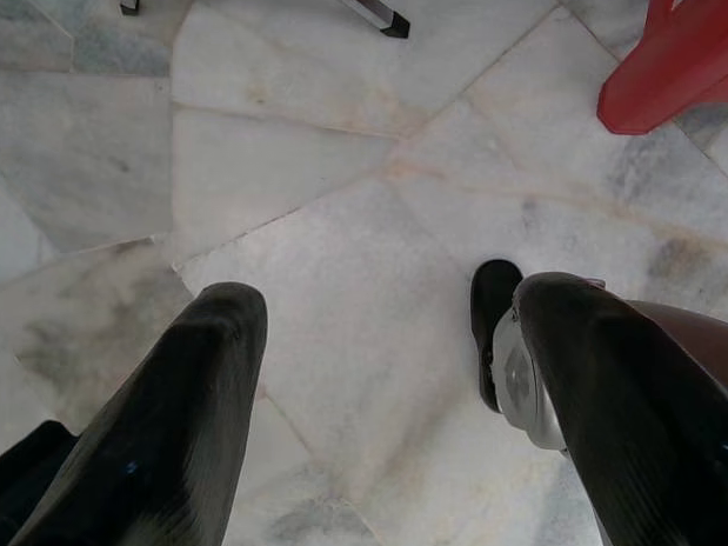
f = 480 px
Operator: Can you tell how far the point at (307, 510) is from the camera?
Robot: approx. 67.4 cm
Operator: Work out how far the marble floor at (336, 226) is from the camera's viewpoint.
Robot: approx. 66.0 cm
Operator: what depth is the point at (240, 21) at
Robot: approx. 67.6 cm
Operator: The marble floor at (336, 226) and the point at (398, 310): distance?
Robot: approx. 14.3 cm
Operator: Tell me the distance between the camera and the point at (625, 260).
Robot: approx. 60.9 cm
Operator: Estimate how far the point at (625, 260) lies from the point at (701, 283) in the physical scene.
Robot: approx. 9.6 cm
Operator: Depth estimate for the point at (479, 457), please.
Robot: approx. 63.3 cm
Operator: What's the range from the camera to the point at (701, 283)?
Robot: approx. 59.6 cm
